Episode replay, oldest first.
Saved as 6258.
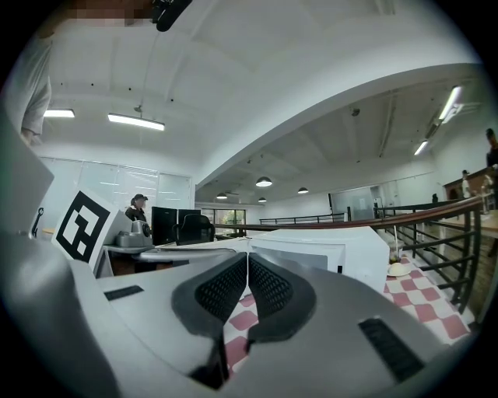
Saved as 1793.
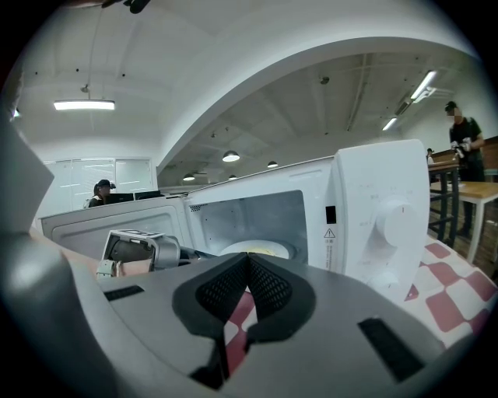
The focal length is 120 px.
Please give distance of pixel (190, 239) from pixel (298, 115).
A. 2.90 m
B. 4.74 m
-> B. 4.74 m
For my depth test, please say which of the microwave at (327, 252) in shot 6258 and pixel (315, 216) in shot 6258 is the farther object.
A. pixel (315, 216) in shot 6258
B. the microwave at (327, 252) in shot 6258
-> A. pixel (315, 216) in shot 6258
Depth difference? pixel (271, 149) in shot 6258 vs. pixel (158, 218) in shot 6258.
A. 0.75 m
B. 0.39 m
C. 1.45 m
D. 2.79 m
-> D. 2.79 m
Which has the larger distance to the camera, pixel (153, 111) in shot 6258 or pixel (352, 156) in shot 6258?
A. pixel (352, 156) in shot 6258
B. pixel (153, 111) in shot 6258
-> A. pixel (352, 156) in shot 6258
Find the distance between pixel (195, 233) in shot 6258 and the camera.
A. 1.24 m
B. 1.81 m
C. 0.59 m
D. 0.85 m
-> A. 1.24 m
